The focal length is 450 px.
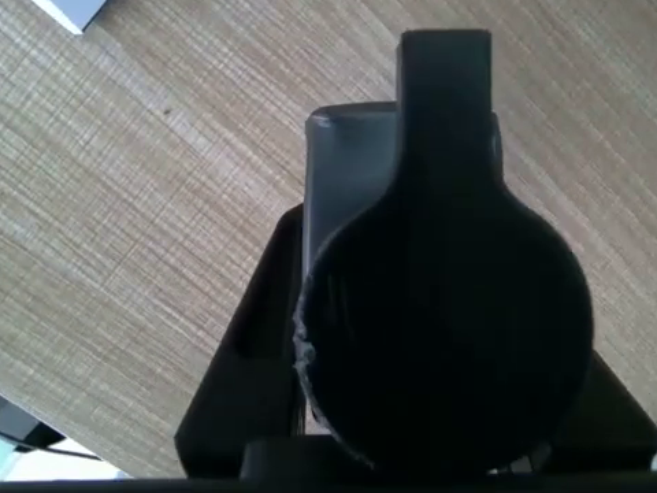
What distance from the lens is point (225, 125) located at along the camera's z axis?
17.4 cm

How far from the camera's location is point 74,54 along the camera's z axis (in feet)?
0.54

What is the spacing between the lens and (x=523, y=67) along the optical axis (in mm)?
183

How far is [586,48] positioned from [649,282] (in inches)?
4.37

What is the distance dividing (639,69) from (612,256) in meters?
0.08

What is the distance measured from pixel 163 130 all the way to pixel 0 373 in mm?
116

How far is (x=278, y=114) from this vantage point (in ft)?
0.57

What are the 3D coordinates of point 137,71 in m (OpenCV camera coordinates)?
(-0.071, -0.065, 0.168)

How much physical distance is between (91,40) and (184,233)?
7.7cm

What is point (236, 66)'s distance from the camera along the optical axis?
0.17 m

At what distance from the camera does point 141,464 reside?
0.631 feet

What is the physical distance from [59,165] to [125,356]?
0.259ft

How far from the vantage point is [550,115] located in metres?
0.19

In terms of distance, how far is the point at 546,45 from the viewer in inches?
7.21

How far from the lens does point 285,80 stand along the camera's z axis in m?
0.17

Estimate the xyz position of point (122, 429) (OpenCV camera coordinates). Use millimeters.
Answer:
(-86, 76, 189)

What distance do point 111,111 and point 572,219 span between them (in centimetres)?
19.6

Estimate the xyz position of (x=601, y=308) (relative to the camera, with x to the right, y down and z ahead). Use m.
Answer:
(0.127, 0.029, 0.204)
